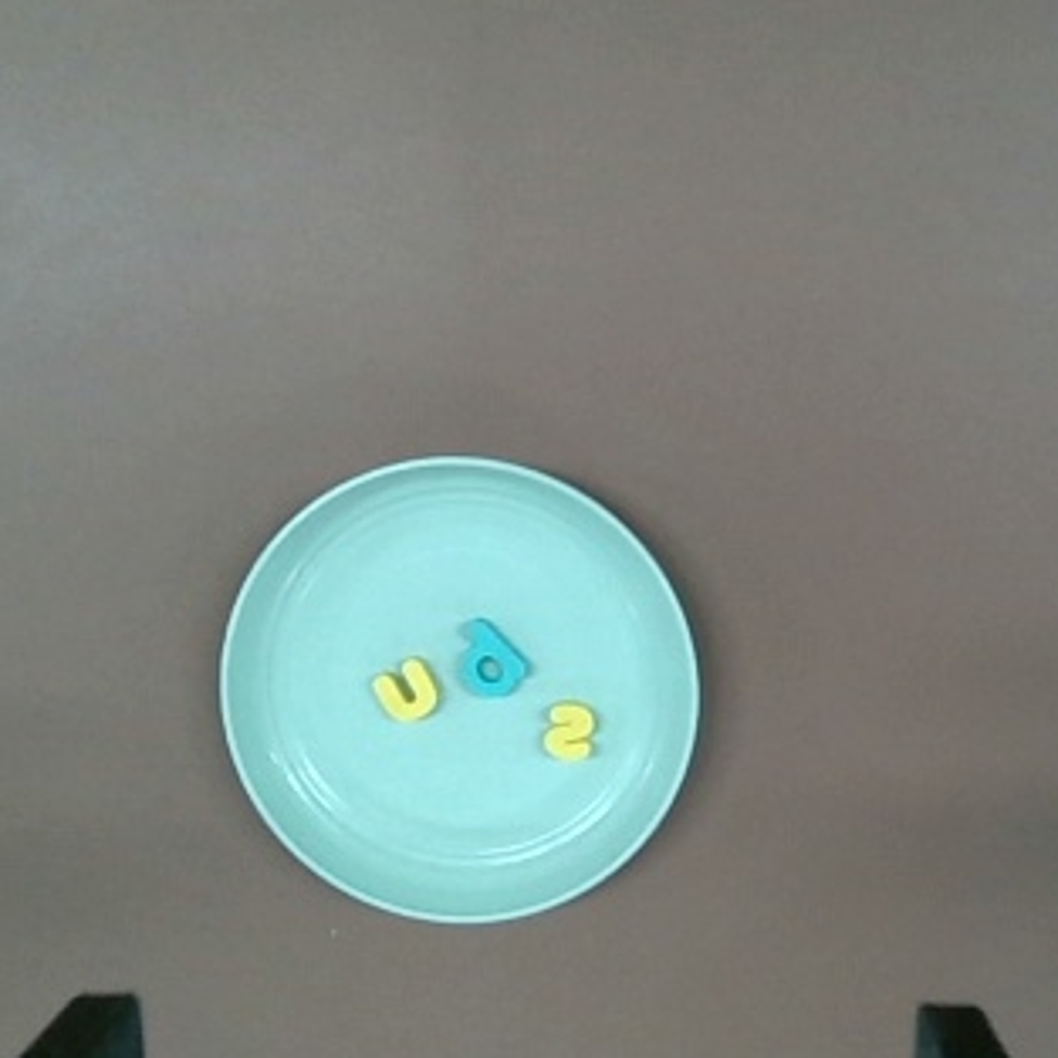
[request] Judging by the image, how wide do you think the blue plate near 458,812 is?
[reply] 7.8in
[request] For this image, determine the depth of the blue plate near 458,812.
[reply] 22.5in
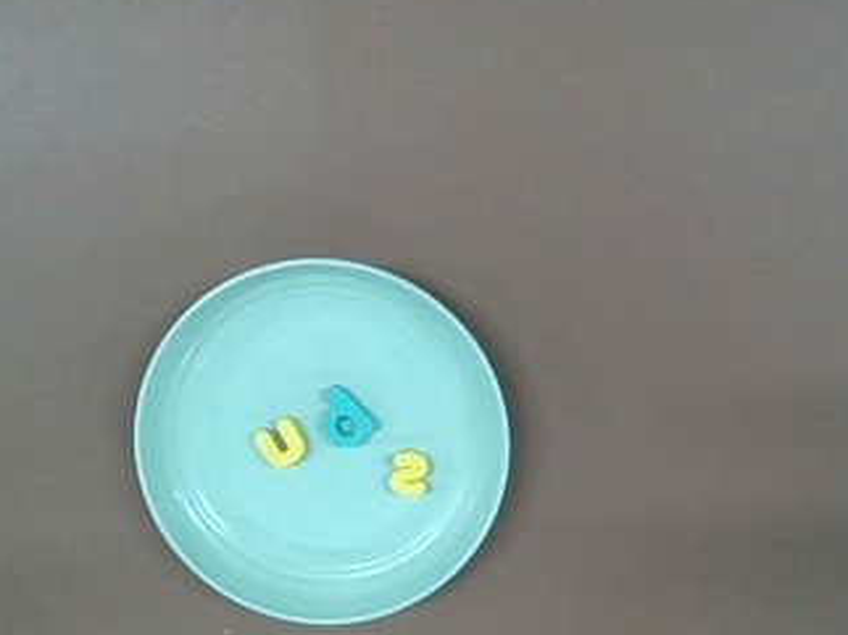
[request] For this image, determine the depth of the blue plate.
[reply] 22.3in
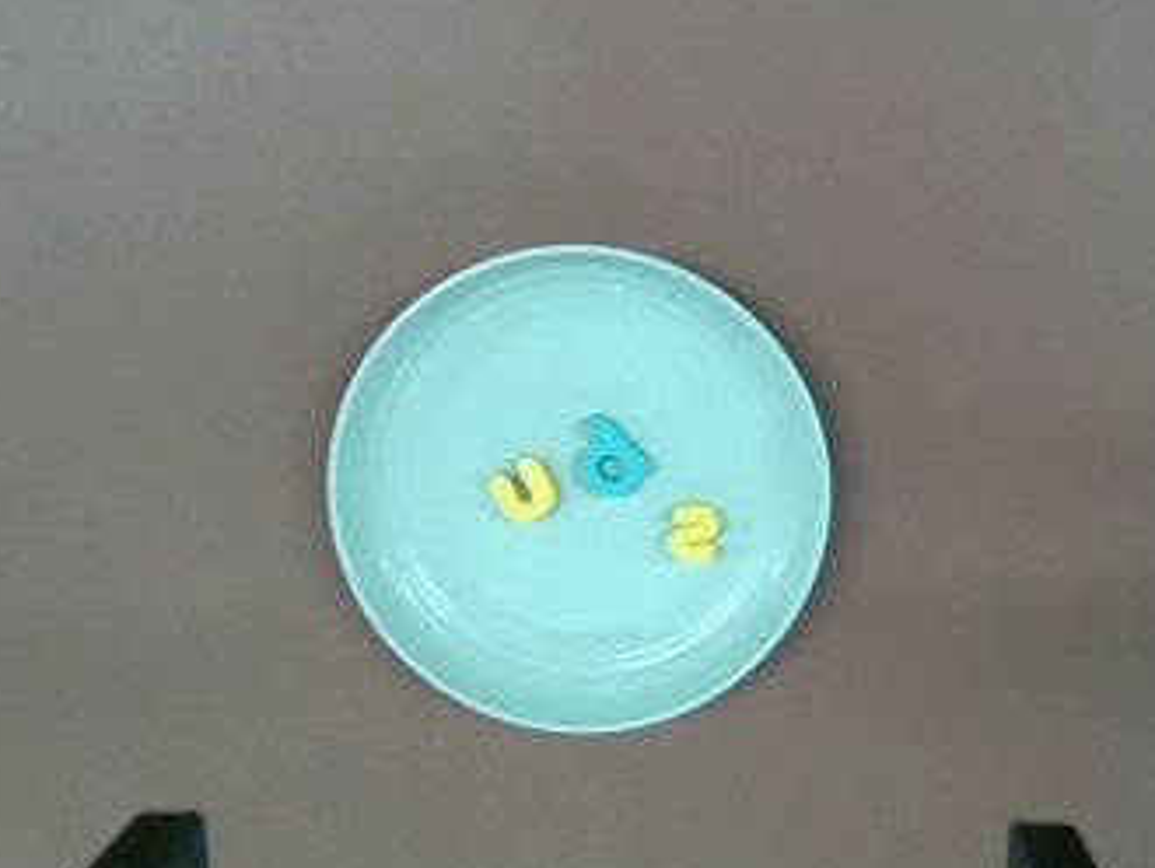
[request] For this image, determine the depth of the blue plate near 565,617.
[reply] 22.2in
